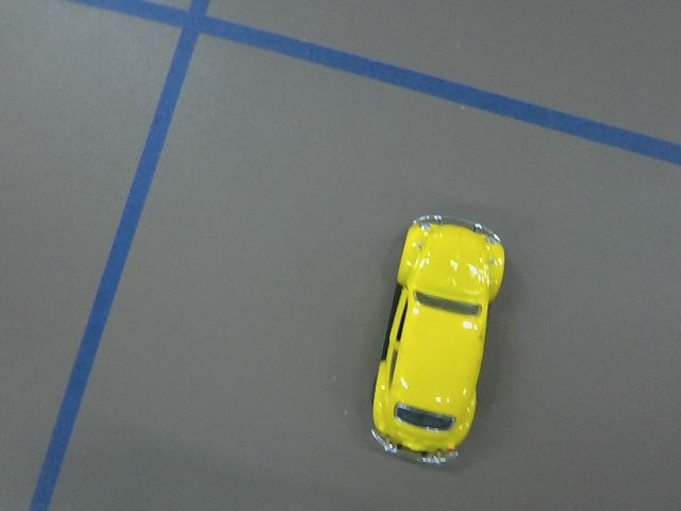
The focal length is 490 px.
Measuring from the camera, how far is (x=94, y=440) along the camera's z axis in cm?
26.1

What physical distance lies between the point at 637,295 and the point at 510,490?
11.6 centimetres

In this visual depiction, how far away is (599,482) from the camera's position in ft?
0.791

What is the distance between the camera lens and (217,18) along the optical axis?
0.892 ft

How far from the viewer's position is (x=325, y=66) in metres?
0.265

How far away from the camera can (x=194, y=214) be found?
0.265 m

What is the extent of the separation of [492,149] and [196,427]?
21.1cm

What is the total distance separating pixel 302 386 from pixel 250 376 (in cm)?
2.8

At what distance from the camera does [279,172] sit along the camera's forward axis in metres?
0.263

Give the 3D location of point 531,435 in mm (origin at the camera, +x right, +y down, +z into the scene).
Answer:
(95, 89, 245)

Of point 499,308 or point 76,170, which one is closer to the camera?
point 499,308

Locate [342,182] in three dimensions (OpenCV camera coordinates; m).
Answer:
(0.001, -0.040, 0.261)

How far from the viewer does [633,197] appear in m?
0.249

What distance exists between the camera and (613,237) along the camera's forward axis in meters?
0.249

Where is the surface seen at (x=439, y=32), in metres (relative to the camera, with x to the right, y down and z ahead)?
(0.053, -0.120, 0.262)

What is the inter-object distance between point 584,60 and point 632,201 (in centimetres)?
7.8

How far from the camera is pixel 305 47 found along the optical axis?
0.876 feet

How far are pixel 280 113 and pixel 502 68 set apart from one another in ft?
0.392

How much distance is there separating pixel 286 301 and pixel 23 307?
0.476 ft

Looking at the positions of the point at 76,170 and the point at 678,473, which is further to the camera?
the point at 76,170
